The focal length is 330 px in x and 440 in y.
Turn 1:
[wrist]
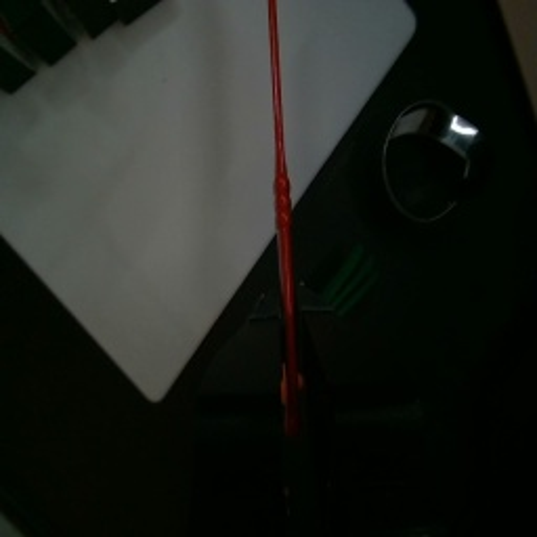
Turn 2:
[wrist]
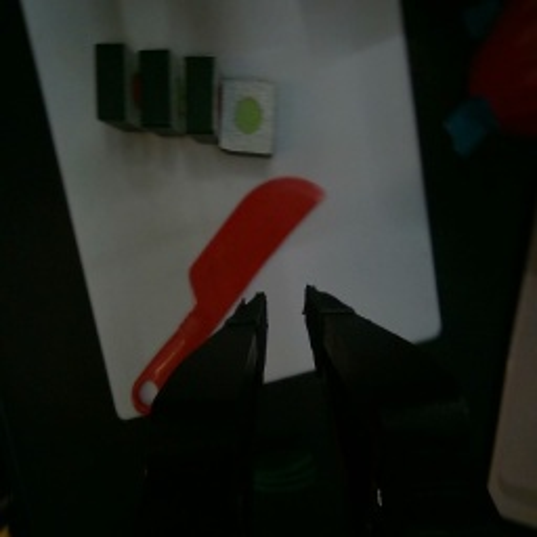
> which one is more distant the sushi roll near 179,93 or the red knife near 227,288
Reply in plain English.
The red knife, it's more distant.
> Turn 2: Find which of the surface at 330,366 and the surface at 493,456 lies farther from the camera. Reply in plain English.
The surface at 493,456 is more distant.
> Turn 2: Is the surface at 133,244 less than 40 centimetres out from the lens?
yes
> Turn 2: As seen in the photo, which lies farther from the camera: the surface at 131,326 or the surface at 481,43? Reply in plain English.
That would be the surface at 131,326.
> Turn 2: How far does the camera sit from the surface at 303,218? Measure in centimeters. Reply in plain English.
I'd say 24 centimetres.
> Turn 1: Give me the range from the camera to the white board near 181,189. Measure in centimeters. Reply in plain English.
The depth is 23 centimetres.
